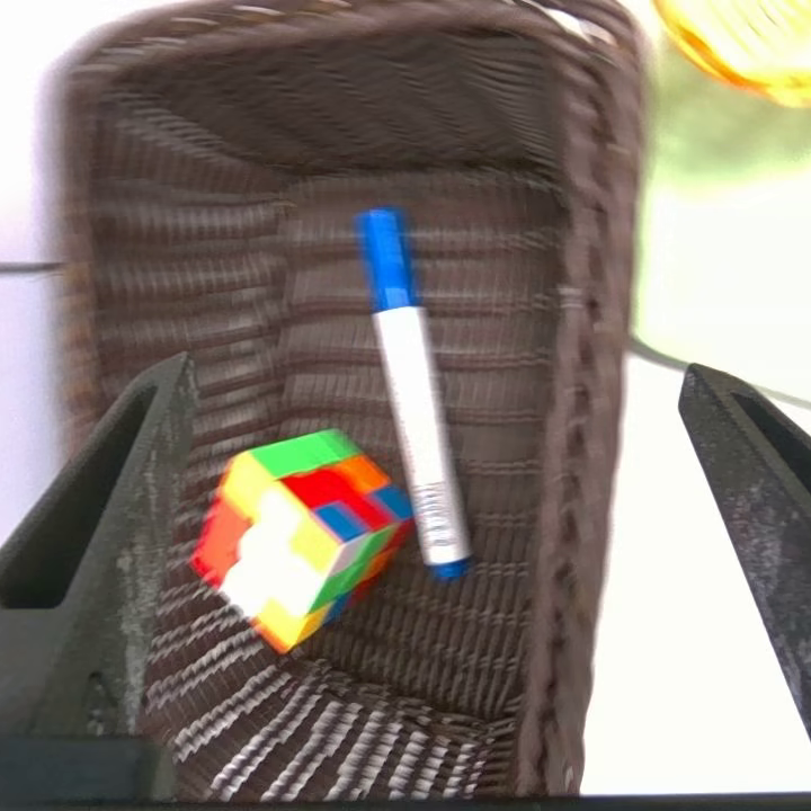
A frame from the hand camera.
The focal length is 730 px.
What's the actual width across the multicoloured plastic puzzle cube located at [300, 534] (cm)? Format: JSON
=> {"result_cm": 8.3}
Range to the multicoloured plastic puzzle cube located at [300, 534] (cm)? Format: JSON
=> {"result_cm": 26.4}
